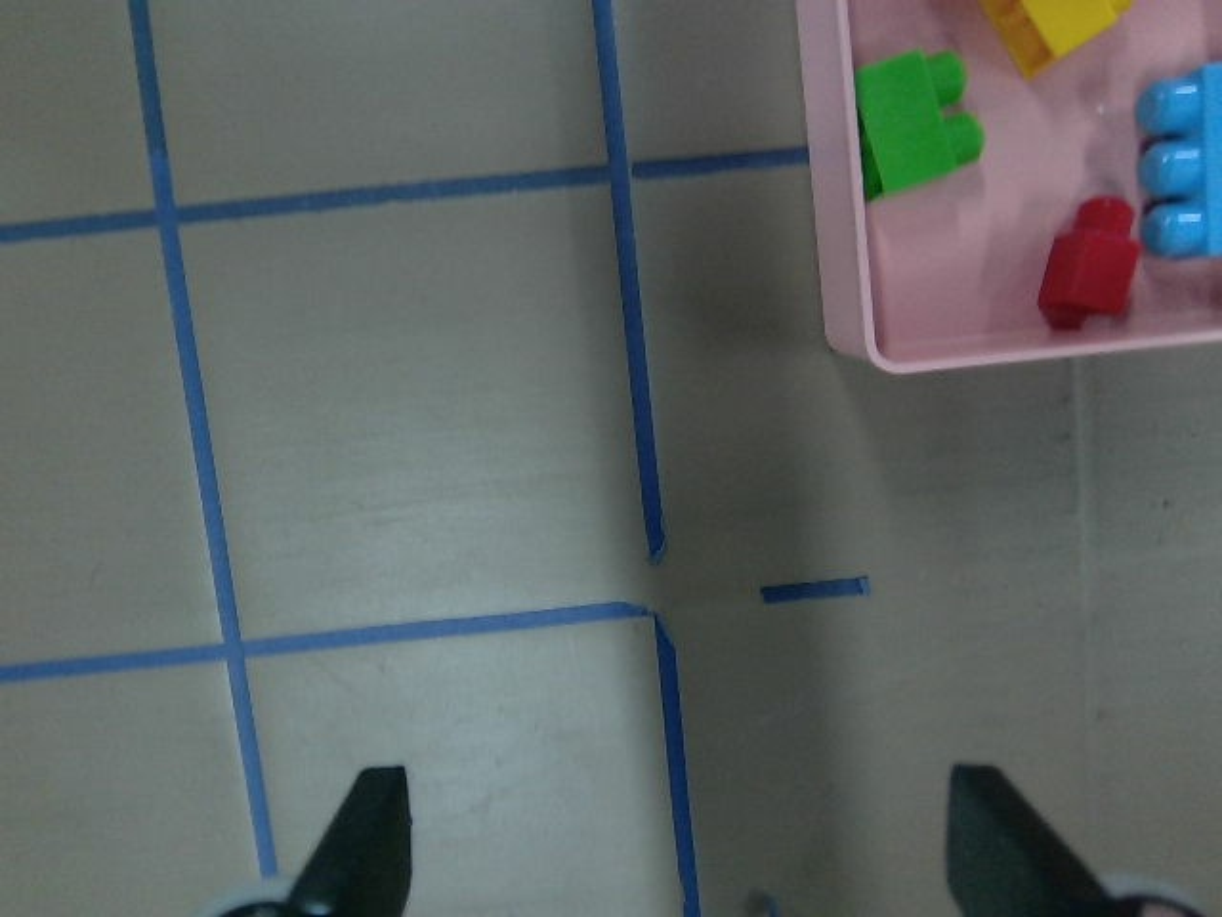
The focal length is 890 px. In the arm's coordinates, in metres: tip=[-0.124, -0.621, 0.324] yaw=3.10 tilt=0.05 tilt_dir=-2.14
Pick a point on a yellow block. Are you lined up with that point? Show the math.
Yellow block: pixel (1041, 29)
Going straight down, the gripper lands at: (627, 527)
Offset right in the picture ≈ 0.206 m
Offset up in the picture ≈ 0.245 m
Picture right, in the arm's axes = (cos(yaw), sin(yaw)) = (cos(3.10), sin(3.10)) = (-0.999, 0.042)
Picture up, in the arm's axes = (-sin(yaw), cos(yaw)) = (-0.042, -0.999)
Move = offset right · picture right + offset up · picture up = 0.206 · (-0.999, 0.042) + 0.245 · (-0.042, -0.999) = (-0.216, -0.236) m
Target = tip + move = (-0.124, -0.621) + (-0.216, -0.236) = (-0.340, -0.857) m
Length of the move = √((-0.216)² + (-0.236)²) = 0.320 m
Lined up (within 0.02 m)? 0.320 ≥ 0.02, so no
